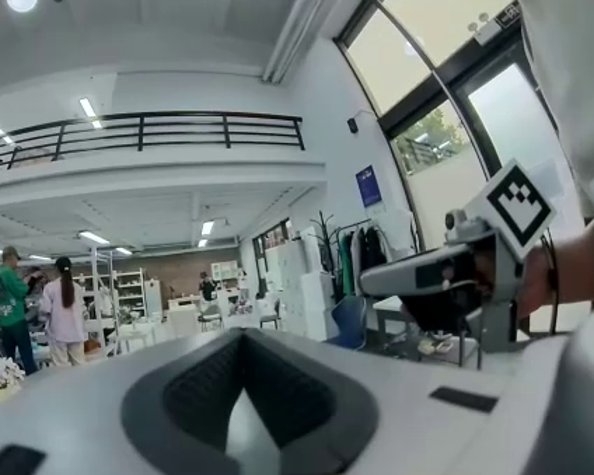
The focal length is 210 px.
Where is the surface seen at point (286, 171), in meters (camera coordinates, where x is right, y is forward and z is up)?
(-0.130, 2.946, 0.942)

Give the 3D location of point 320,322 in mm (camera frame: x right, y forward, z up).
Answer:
(358, 2989, -1221)

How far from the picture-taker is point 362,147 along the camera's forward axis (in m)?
2.607

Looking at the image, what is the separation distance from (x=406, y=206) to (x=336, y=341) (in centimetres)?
166.7

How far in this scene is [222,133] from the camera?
9.118ft

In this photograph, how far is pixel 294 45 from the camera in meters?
2.911

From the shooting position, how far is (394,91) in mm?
2373

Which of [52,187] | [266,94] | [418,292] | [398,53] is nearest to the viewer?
[418,292]

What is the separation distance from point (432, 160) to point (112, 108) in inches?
177.53

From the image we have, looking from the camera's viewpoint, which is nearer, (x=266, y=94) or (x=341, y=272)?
(x=341, y=272)

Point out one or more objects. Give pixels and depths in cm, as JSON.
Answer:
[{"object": "railed balcony", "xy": [121, 125], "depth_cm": 206.8}]

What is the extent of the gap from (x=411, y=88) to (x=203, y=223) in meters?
3.988

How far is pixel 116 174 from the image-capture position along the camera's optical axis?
1.849m

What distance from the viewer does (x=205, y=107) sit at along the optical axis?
9.322 feet

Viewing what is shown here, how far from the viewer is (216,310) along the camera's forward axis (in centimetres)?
467.1

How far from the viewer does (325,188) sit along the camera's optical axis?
3.320 metres

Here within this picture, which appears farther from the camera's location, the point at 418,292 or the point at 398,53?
the point at 398,53

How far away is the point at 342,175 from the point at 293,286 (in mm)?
1988
